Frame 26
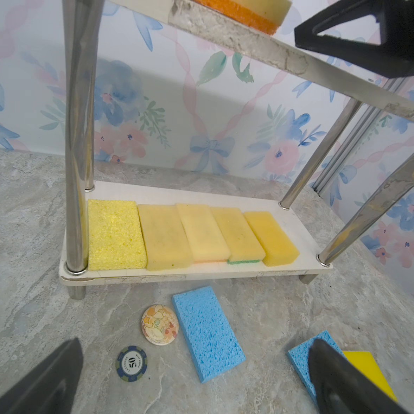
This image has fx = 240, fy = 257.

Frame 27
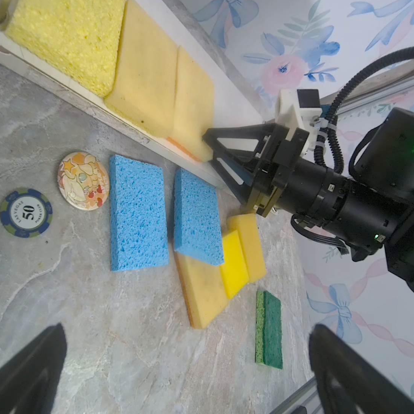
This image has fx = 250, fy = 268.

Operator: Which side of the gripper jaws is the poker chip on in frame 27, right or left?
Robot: Left
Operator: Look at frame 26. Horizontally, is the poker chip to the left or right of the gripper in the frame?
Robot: Left
